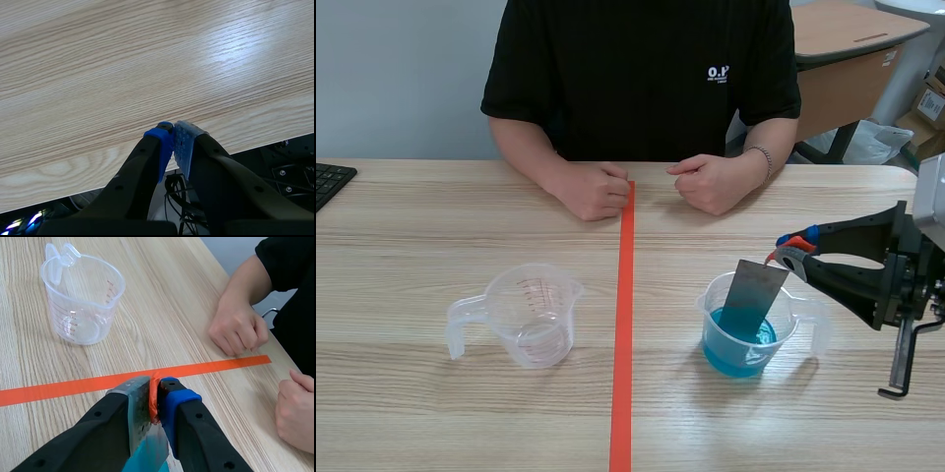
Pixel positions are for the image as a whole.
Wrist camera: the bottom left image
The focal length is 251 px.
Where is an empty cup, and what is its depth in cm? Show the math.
Location: (83, 293)
Endpoints: (59, 336), (89, 255)
Size in pixels = sqrt((89 - 59)^2 + (336 - 255)^2) = 86 px
Real size: about 11.1 cm
Depth = focal length * real size / size in pixels = 251 * 11.1 / 86 = 32.4 cm
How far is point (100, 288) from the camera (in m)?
0.343
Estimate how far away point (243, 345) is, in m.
0.414
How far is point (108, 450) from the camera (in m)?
0.088
